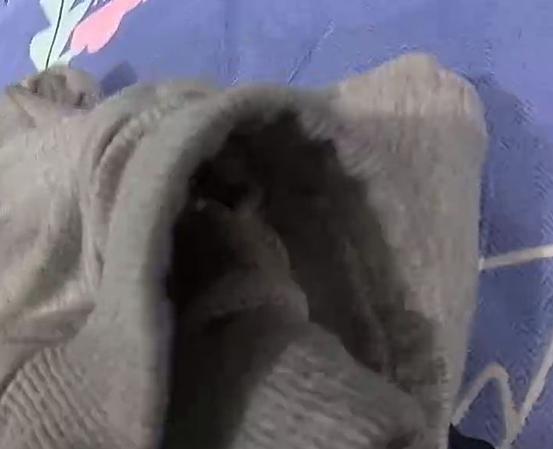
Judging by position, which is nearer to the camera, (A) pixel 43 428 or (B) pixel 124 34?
(A) pixel 43 428

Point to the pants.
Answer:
[200, 341]

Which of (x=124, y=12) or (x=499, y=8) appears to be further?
(x=124, y=12)

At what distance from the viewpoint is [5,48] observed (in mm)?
422

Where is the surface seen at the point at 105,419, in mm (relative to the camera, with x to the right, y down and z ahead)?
(-26, 30, 65)

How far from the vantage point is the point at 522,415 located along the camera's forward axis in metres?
0.109

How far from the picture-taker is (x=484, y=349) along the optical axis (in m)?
0.124

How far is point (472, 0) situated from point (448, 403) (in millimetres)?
146

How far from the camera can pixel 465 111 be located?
11.3 centimetres

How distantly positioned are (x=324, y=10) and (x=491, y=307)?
14.3 cm

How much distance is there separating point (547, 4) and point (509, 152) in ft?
0.204

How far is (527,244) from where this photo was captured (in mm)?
127

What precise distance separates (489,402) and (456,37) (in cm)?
12.4

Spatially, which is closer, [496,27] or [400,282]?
[400,282]

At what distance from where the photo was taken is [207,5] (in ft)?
0.813

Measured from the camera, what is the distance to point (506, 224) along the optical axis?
0.436 ft

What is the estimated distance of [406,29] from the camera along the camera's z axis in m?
0.172

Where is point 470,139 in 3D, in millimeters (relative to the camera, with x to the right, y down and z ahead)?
(49, -22, 112)
